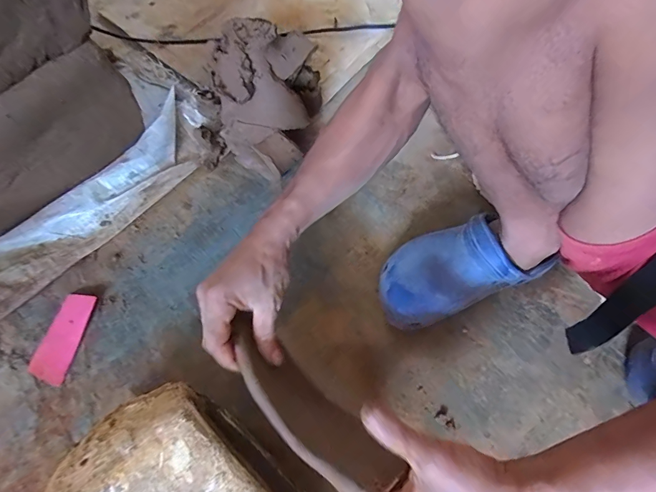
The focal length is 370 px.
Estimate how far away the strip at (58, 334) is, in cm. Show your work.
Opposite edges: (80, 294), (42, 381)
Real span ≈ 12.1 cm
Apparent span = sqrt((80 - 42)^2 + (381 - 294)^2) = 95 px
Depth = focal length * real span / apparent span = 370 * 12.1 / 95 = 47.1 cm
